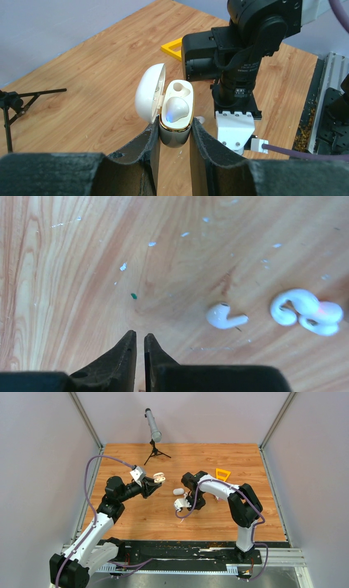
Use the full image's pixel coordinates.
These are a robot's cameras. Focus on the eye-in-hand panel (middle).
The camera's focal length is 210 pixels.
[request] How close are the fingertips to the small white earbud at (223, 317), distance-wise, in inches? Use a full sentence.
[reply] The small white earbud at (223, 317) is located 2.5 inches from the end effector's fingertips.
